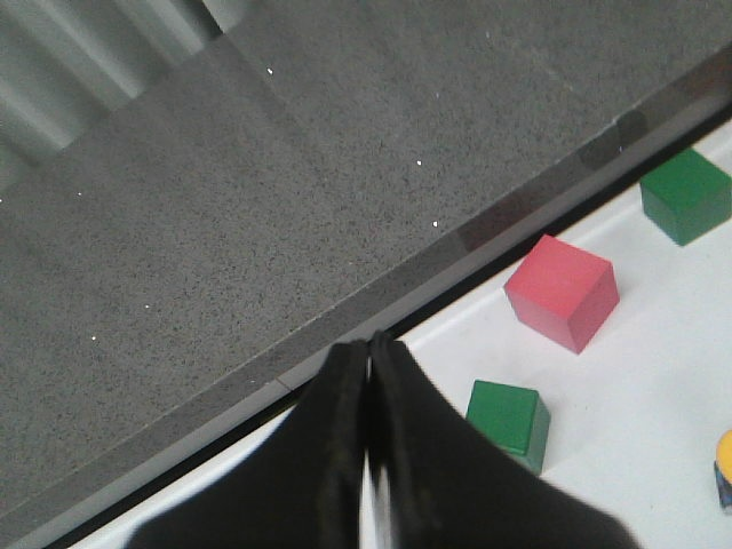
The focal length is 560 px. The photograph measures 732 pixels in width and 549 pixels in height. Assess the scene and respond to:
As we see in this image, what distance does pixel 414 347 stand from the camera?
1.780ft

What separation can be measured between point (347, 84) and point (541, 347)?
392 millimetres

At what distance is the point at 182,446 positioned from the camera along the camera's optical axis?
0.550 m

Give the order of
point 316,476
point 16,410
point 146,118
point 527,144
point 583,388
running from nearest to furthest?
point 316,476 < point 583,388 < point 527,144 < point 16,410 < point 146,118

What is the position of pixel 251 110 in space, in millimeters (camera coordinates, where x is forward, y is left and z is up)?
(758, 156, 187)

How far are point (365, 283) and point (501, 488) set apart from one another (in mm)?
421

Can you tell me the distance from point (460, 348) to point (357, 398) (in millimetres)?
438

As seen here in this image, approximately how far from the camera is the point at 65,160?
94.5cm

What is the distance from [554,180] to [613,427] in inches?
7.98

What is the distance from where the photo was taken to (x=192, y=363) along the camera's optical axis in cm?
52.5

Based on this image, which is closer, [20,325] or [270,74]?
[20,325]

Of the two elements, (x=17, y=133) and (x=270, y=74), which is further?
(x=17, y=133)

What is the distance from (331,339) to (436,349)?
100 mm

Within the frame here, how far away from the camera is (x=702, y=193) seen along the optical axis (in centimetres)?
44.5

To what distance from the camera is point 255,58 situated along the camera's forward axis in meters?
0.843

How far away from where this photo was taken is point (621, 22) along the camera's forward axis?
531 mm

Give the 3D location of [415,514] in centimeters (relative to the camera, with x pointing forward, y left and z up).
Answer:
(6.2, -0.5, -2.9)

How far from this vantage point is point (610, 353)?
1.497 ft

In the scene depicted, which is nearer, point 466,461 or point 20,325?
point 466,461

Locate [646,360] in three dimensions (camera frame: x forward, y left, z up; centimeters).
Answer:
(44.2, -21.9, -8.7)

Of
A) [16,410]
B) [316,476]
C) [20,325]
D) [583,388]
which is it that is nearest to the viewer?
[316,476]

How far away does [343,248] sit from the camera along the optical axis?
524 mm

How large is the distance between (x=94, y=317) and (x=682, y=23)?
66.2 centimetres
